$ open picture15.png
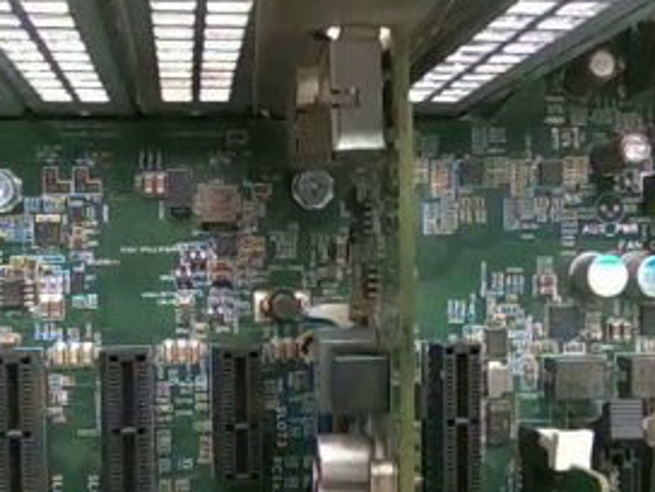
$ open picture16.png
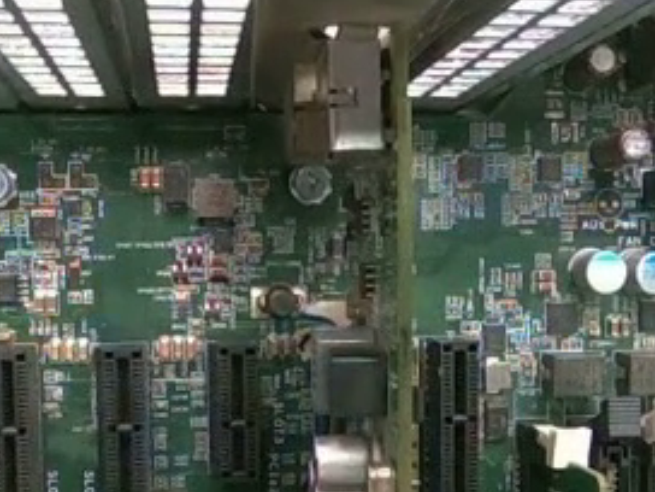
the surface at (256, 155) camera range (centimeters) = 18.0
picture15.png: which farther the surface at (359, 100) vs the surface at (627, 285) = surface at (627, 285)
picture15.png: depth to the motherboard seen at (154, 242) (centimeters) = 17.8
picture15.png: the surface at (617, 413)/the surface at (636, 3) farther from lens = surface at (617, 413)
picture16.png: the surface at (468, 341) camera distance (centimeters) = 17.4
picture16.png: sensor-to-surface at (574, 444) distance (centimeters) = 16.7
